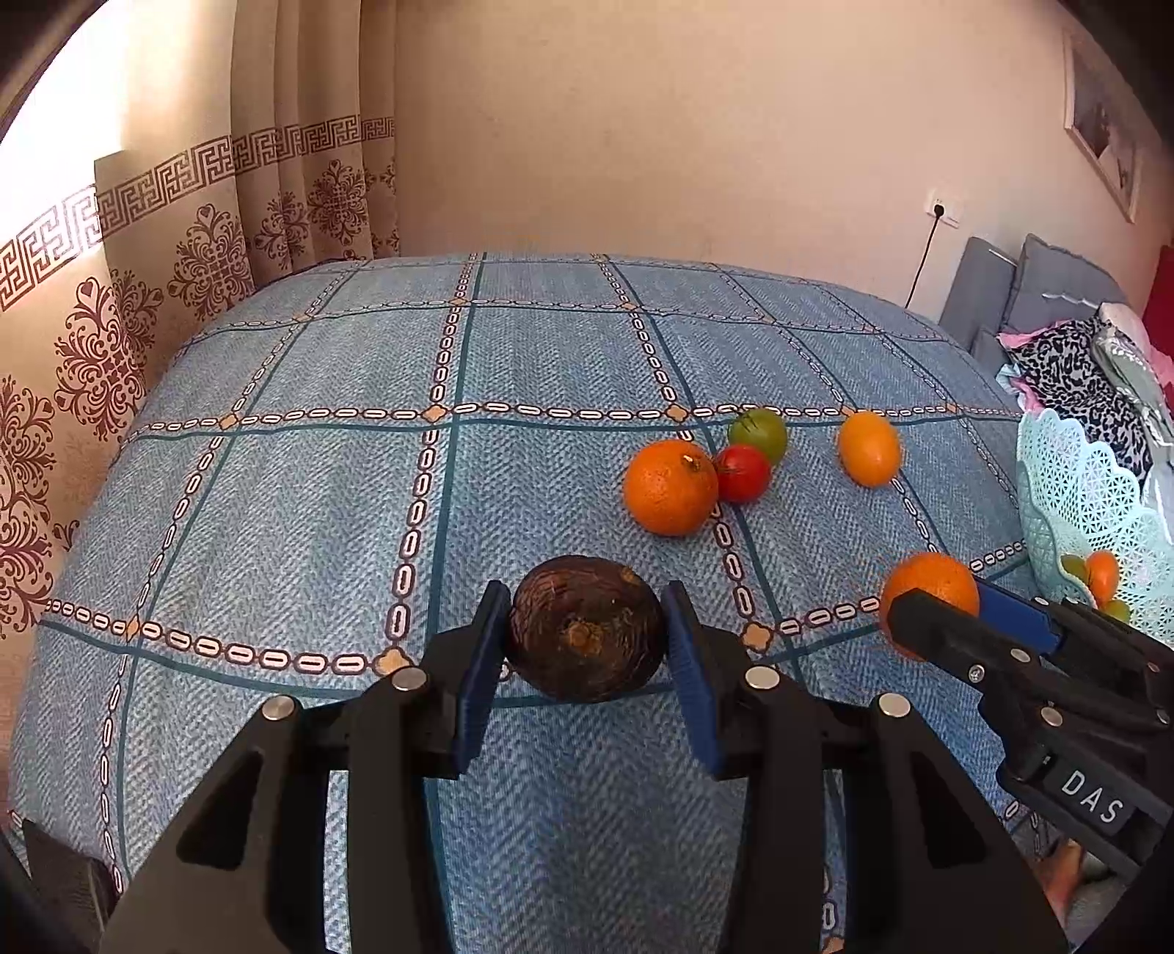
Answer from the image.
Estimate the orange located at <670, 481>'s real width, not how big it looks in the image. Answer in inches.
1.5 in
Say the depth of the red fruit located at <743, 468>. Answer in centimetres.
18.7 cm
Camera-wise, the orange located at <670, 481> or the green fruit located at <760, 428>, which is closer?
the orange
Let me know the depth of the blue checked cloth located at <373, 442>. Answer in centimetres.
19.8 cm
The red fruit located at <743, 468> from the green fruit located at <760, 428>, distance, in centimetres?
2.8 cm
